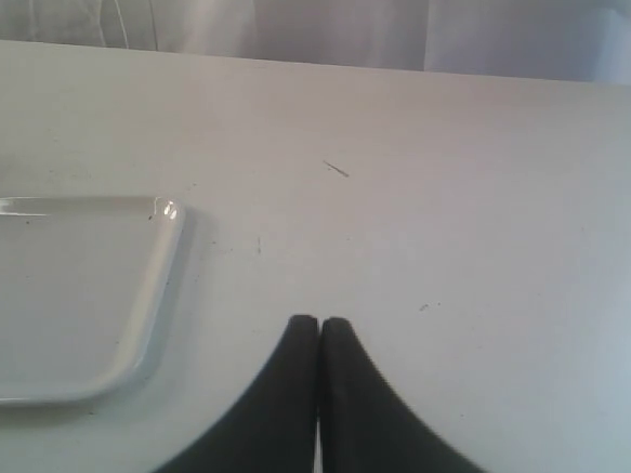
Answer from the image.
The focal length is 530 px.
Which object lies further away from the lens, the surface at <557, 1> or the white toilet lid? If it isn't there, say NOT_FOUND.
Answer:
NOT_FOUND
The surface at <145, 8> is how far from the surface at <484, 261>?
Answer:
~64.2 centimeters
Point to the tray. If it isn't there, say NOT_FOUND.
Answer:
<158, 291>
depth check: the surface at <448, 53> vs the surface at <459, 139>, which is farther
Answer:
The surface at <448, 53>, by depth.
